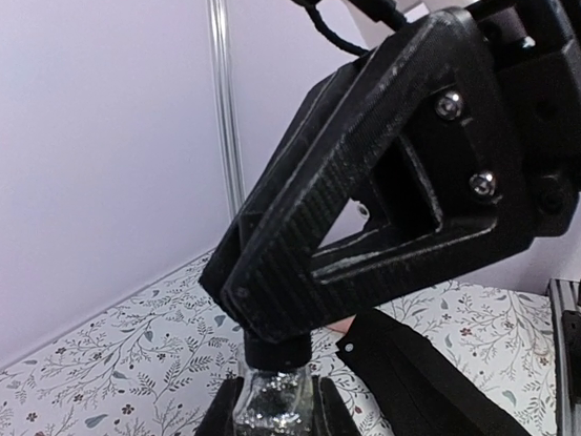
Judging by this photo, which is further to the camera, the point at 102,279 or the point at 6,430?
the point at 102,279

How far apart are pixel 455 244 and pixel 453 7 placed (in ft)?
0.198

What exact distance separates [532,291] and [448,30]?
70.5cm

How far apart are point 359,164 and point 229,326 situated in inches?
20.17

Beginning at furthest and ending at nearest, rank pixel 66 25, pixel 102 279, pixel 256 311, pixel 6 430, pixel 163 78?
pixel 163 78 → pixel 102 279 → pixel 66 25 → pixel 6 430 → pixel 256 311

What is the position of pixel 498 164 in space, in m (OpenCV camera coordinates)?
(0.052, -0.013, 0.079)

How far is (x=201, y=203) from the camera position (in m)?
0.810

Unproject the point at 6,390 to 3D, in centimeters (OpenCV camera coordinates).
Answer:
(-41.3, 25.7, 36.7)

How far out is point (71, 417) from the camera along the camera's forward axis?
0.345m

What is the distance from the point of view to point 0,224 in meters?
0.428

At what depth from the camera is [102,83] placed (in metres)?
0.551

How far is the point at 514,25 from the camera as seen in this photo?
0.073 m

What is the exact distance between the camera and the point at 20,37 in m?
0.401

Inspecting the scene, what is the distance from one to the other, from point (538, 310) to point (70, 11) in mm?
937

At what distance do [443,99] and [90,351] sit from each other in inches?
22.68

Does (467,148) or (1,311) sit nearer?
(467,148)

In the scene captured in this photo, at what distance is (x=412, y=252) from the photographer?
7.9 cm

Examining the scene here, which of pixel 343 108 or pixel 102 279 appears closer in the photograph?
pixel 343 108

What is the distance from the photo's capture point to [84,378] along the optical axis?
414 millimetres

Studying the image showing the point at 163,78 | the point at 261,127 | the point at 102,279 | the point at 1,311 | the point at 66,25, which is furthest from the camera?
the point at 261,127

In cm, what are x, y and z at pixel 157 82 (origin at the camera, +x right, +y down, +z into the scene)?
(-26.8, -27.4, 65.3)

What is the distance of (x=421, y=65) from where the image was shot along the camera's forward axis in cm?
7.1

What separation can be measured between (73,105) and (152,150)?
0.196 meters
